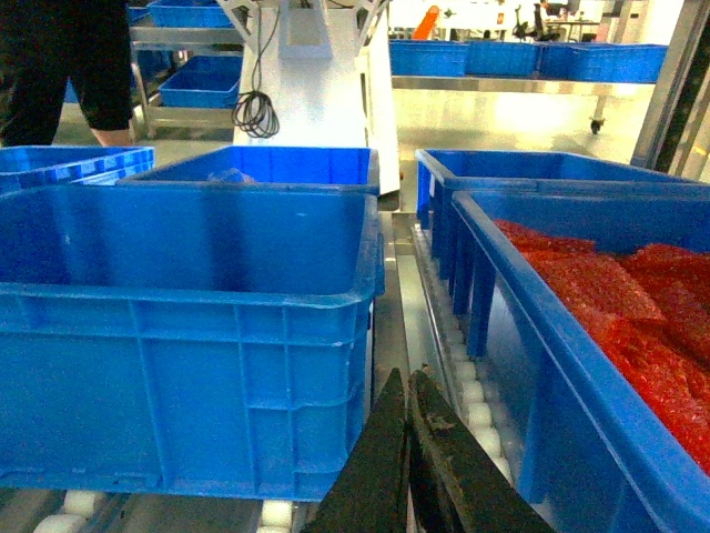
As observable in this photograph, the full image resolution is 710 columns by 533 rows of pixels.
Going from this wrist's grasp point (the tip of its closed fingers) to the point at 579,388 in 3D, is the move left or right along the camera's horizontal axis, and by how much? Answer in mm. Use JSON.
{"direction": "right", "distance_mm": 93}

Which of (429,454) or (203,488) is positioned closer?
(429,454)

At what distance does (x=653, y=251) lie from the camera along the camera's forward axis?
1.684 feet

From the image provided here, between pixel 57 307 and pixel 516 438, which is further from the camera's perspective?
pixel 516 438

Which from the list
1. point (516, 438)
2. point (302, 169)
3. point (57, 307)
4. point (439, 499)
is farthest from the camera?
point (302, 169)

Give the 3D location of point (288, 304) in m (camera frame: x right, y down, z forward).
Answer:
(-0.042, 0.017, 0.253)

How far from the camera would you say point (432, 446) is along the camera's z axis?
0.076 m

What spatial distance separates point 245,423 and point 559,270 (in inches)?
14.21

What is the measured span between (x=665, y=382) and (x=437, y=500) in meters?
0.284

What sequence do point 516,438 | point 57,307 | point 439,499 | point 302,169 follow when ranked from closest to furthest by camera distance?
point 439,499 → point 57,307 → point 516,438 → point 302,169

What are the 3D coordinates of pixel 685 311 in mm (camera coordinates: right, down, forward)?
(307, 35, 424)

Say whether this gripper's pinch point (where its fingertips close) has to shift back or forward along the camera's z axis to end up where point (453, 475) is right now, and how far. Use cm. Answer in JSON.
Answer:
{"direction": "back", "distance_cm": 3.1}

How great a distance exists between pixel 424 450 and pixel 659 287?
1.619 feet

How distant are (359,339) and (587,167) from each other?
790 millimetres

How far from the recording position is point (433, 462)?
0.075 metres

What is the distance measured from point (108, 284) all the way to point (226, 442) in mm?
426

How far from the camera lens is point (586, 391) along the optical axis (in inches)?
8.05

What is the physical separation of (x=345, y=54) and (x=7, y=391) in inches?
47.50

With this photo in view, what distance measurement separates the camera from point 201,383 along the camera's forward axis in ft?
0.937

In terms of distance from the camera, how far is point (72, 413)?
0.301 meters

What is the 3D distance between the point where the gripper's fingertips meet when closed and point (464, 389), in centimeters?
40.1

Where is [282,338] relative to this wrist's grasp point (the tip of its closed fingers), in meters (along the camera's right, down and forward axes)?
(-0.058, 0.015, 0.165)

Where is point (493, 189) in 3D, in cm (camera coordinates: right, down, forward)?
(17.1, -11.3, 58.9)

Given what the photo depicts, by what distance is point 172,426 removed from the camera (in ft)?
0.987

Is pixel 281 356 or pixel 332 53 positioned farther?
pixel 332 53

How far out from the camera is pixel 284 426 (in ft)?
0.972

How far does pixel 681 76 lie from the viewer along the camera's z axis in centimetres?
75.9
